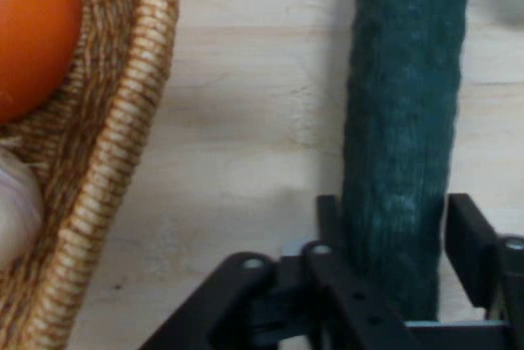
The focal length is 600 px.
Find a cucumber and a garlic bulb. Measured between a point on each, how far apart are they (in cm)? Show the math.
Cucumber: at (411, 69), depth ≈ 18.8 cm
Garlic bulb: at (1, 210), depth ≈ 18.2 cm
Difference across the image ≈ 13.1 cm
Depth difference = 18.8 - 18.2 = 0.6 cm
Straight-line distance = sqrt(difference across the image^2 + depth difference^2) = sqrt(13.1^2 + 0.6^2) = 13.1 cm
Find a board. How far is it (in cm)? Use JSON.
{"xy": [246, 118], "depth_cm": 23.4}
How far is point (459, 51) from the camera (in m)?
0.199
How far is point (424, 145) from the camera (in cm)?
18.5
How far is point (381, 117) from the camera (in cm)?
18.7
